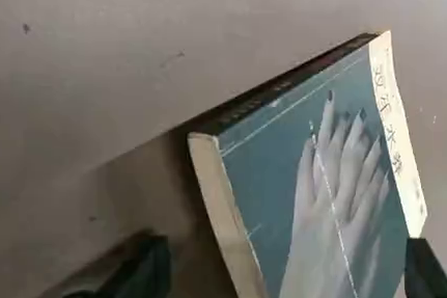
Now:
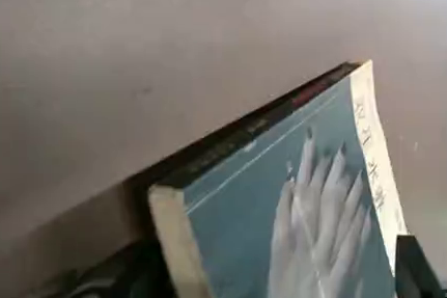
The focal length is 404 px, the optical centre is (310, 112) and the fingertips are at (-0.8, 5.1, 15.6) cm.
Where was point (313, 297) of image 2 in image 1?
[334, 245]
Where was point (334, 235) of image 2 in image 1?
[353, 191]
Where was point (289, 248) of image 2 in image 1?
[312, 198]
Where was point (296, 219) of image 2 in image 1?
[317, 173]
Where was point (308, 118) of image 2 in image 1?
[328, 82]
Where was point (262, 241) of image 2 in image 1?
[287, 190]
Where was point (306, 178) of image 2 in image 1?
[327, 136]
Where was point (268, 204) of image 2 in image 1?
[291, 157]
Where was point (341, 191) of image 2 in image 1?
[360, 152]
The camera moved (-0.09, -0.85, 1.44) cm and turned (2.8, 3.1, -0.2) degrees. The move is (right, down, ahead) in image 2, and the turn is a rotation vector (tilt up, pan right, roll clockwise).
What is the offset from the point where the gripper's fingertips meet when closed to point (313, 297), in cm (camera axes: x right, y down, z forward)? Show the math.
Match in image 1: (334, 245)
Lens distortion: small
Without the rotation = (334, 245) rotated by (-2.8, -3.1, 0.2) degrees = (312, 267)
Shift in y = 267 - 297 = -30 px
Pixels from centre = 267 - 112 = 155 px
Depth = (focal length * move down - pixels from centre * move ahead) / shift = (404 * (-0.85) - 155 * 1.44) / (-30) = (-343.4 - 223.2) / (-30) = -566.6 / (-30) = 18.9 cm
Right of the camera = (x - centre x) * depth / focal length = (313 - 310) * 18.9 / 404 = 0.1 cm
Down from the camera = (y - centre y) * depth / focal length = (297 - 112) * 18.9 / 404 = 8.7 cm
Offset = (right, down, depth) - fingertips = (0.1, 8.7, 18.9) - (-0.8, 5.1, 15.6) = (0.9, 3.6, 3.3) cm
Would the fingertips close on that exact spot? no
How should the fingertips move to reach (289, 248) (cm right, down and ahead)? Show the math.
Match in image 1: (312, 198)
Lens distortion: small
Without the rotation = (312, 198) rotated by (-2.8, -3.1, 0.2) degrees = (290, 219)
Shift in y = 219 - 248 = -29 px
Pixels from centre = 219 - 112 = 107 px
Depth = (focal length * move down - pixels from centre * move ahead) / shift = (404 * (-0.85) - 107 * 1.44) / (-29) = (-343.4 - 154.08) / (-29) = -497.48 / (-29) = 17.2 cm
Right of the camera = (x - centre x) * depth / focal length = (289 - 310) * 17.2 / 404 = -0.9 cm
Down from the camera = (y - centre y) * depth / focal length = (248 - 112) * 17.2 / 404 = 5.8 cm
Offset = (right, down, depth) - fingertips = (-0.9, 5.8, 17.2) - (-0.8, 5.1, 15.6) = (-0.1, 0.7, 1.6) cm
Would the fingertips close on that exact spot? maybe
